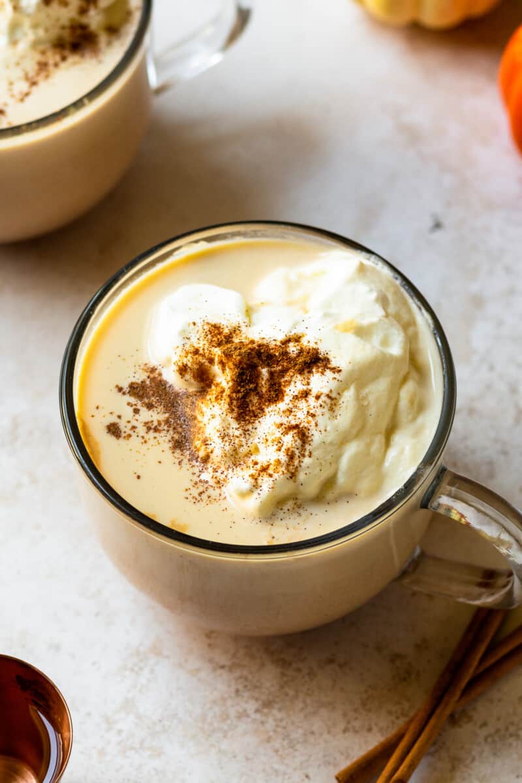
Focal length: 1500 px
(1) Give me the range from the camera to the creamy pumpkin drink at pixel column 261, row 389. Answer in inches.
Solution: Approximately 14.9 in.
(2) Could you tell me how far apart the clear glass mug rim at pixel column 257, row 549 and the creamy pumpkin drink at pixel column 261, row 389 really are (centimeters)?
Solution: My estimate is 4.5 cm.
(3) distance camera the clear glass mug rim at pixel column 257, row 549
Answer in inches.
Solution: Maybe 13.9 in.
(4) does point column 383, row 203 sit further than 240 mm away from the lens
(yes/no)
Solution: yes
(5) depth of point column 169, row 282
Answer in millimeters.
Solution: 409 mm or so.
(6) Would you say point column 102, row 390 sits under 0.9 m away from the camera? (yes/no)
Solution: yes
